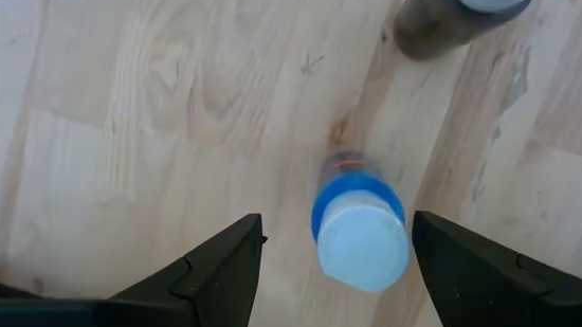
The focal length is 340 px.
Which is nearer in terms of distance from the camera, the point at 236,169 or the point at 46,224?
the point at 236,169

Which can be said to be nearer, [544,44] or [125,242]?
[544,44]

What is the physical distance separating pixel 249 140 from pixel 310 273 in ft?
0.292

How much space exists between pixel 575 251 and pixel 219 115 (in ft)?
0.719

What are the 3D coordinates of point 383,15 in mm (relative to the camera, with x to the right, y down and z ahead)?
(49, -79, 180)

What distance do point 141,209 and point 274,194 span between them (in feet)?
0.276

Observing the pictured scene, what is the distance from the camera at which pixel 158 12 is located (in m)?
0.193

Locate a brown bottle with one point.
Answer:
(459, 12)

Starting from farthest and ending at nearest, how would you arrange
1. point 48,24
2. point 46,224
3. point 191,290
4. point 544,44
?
point 46,224
point 48,24
point 544,44
point 191,290

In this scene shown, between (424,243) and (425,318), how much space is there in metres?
0.139

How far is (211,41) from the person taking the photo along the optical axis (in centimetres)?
19.2

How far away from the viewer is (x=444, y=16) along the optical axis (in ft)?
0.370

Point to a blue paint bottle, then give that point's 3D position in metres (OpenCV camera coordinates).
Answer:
(359, 233), at (0.019, 0.019, 0.093)

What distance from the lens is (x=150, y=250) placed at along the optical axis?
218mm

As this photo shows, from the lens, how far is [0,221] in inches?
8.94

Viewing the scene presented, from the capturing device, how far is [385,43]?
182mm

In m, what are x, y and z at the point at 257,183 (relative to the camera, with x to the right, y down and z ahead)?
(-0.020, 0.012, 0.203)

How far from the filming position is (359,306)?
0.688 ft

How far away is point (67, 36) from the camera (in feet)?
0.659
